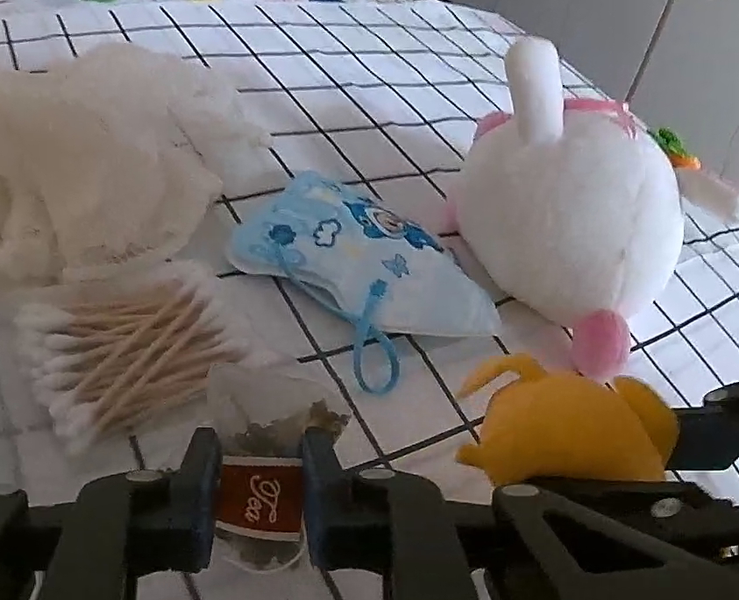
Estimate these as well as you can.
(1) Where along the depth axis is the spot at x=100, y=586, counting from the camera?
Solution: approximately 0.066 m
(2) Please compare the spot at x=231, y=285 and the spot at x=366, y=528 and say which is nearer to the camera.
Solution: the spot at x=366, y=528
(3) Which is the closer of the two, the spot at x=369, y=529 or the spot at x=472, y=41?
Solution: the spot at x=369, y=529
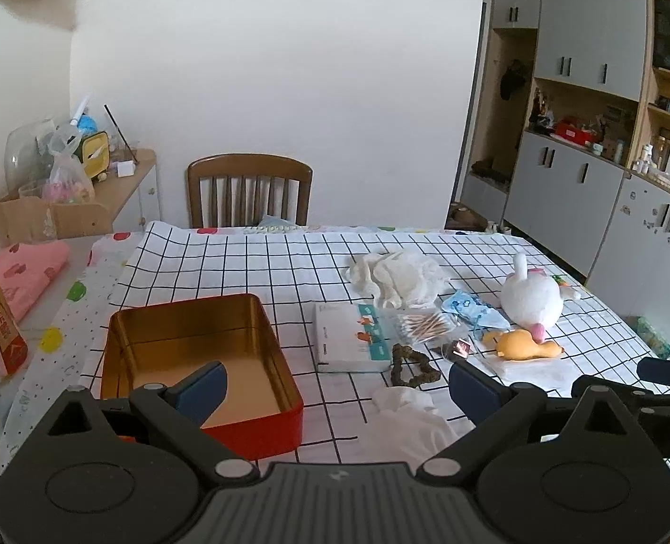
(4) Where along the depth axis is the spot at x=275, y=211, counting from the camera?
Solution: approximately 1.294 m
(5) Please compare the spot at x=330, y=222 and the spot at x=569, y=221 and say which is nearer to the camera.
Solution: the spot at x=330, y=222
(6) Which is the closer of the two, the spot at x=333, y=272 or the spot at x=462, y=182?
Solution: the spot at x=333, y=272
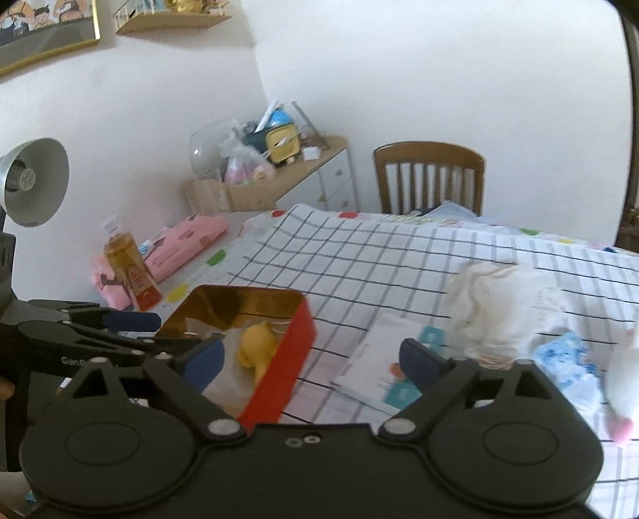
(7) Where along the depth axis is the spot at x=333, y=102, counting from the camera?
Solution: approximately 1.101 m
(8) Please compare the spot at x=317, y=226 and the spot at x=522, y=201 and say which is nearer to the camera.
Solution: the spot at x=317, y=226
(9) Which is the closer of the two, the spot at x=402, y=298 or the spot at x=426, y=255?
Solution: the spot at x=402, y=298
